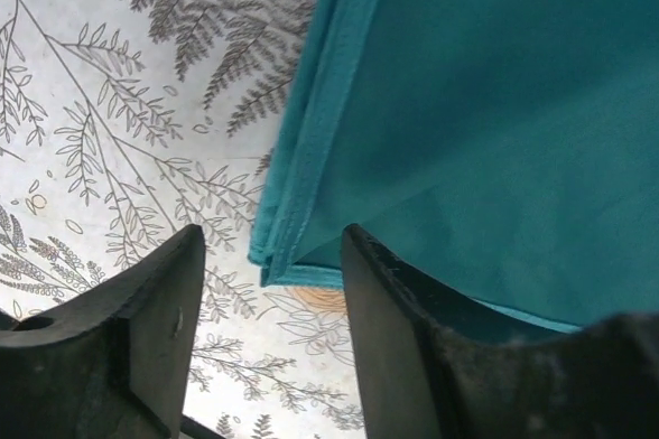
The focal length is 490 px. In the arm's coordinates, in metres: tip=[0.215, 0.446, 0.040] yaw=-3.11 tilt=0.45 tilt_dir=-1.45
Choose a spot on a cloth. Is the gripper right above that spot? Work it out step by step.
Cloth: at (512, 128)
Spot straight below the gripper: (276, 189)
Offset right in the picture ≈ 0.081 m
Offset up in the picture ≈ 0.024 m
Picture right, in the arm's axes = (cos(yaw), sin(yaw)) = (cos(-3.11), sin(-3.11)) = (-1.000, -0.032)
Picture up, in the arm's axes = (-sin(yaw), cos(yaw)) = (0.032, -1.000)
Move = offset right × picture right + offset up × picture up = 0.081 × (-1.000, -0.032) + 0.024 × (0.032, -1.000) = (-0.080, -0.027) m
Target = tip + move = (0.215, 0.446) + (-0.080, -0.027) = (0.135, 0.419) m
Distance to move = √((-0.080)² + (-0.027)²) = 0.084 m
Lined up (within 0.02 m)? 0.084 ≥ 0.02, so no
